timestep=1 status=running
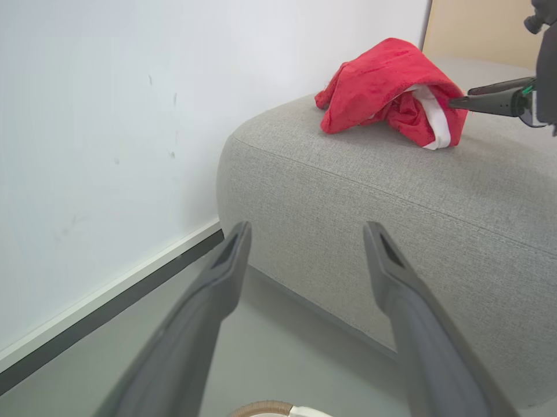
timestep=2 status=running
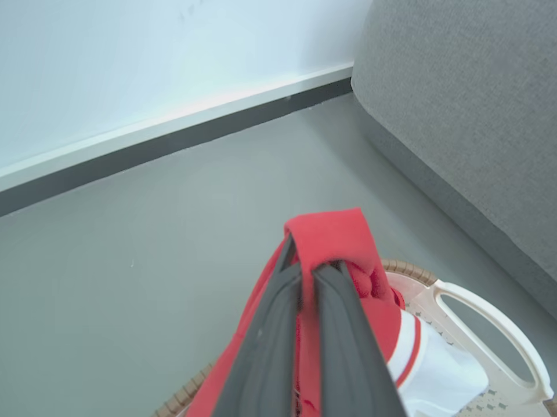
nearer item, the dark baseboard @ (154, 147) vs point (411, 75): point (411, 75)
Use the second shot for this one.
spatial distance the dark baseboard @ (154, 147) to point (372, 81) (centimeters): 34.0
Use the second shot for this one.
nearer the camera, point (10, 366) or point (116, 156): point (10, 366)
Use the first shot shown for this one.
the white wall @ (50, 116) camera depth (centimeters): 37.9
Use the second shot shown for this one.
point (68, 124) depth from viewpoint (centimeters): 37.4
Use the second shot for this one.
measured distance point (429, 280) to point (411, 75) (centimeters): 24.6
